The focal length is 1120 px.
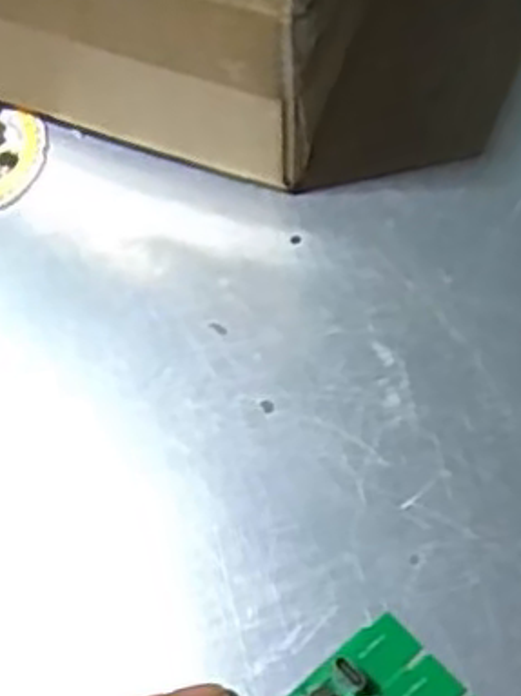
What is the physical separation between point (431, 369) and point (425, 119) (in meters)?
0.079

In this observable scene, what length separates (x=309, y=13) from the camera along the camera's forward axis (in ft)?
0.875

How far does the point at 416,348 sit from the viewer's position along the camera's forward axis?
0.976ft

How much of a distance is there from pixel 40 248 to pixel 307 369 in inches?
3.35

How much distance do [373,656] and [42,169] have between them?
168 mm

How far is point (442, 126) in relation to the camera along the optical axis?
0.328m

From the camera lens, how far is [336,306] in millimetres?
304

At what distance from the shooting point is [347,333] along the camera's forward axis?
11.82 inches

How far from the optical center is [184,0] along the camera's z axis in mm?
270

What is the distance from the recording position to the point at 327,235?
12.37 inches

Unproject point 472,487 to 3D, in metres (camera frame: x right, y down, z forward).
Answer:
(0.054, 0.035, 0.280)

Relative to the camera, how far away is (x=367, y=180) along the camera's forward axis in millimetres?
322

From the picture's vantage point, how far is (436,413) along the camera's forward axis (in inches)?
11.37

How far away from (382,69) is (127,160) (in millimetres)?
79

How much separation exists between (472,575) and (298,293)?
0.294 ft

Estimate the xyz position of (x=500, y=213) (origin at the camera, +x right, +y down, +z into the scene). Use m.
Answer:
(0.066, -0.037, 0.314)

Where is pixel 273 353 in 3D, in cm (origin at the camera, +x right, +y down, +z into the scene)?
(0.4, 0.2, 30.0)
